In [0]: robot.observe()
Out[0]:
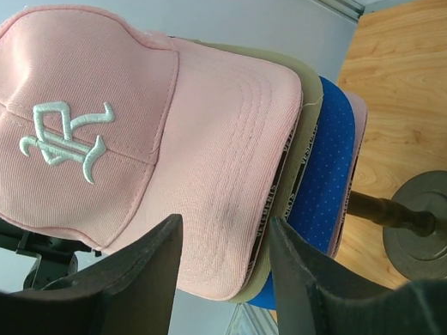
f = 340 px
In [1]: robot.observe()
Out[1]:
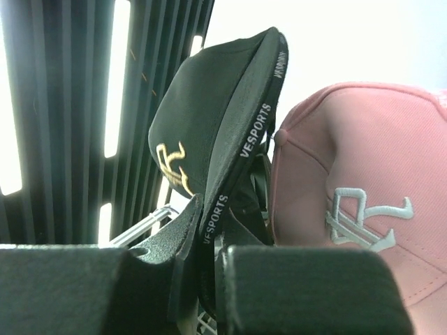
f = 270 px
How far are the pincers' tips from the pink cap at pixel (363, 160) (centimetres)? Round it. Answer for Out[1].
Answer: 10 cm
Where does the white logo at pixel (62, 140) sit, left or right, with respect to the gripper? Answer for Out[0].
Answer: left
